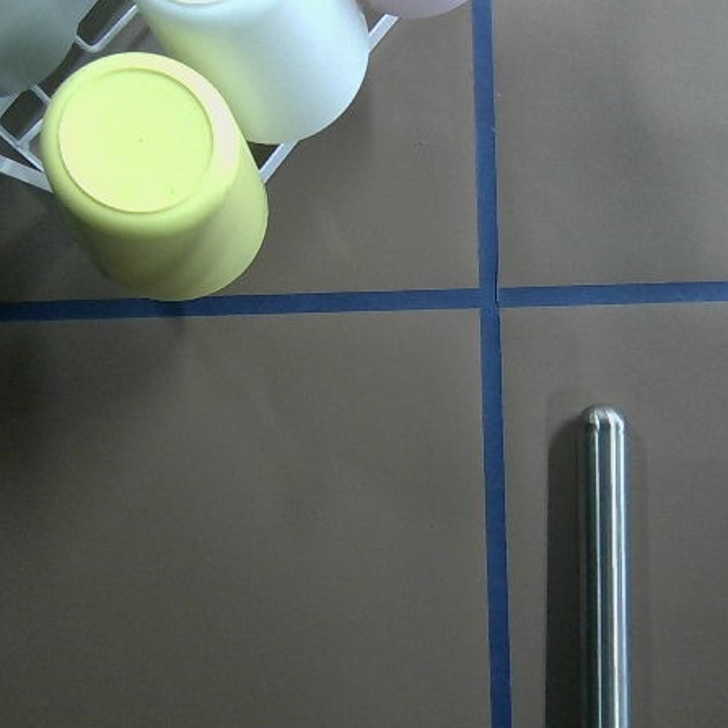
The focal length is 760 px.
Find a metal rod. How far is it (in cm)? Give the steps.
Position in the image: (603, 466)
Edge pixels: (584, 567), (628, 566)
Span in pixels = √((628 − 584)² + (567 − 566)²) = 44 px
Physical span ≈ 2.0 cm
Distance from the camera = focal length × physical span / span in pixels = 760 × 2.0 / 44 = 34.5 cm
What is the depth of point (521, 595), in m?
0.37
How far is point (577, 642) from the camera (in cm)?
36.8
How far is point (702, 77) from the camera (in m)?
0.37
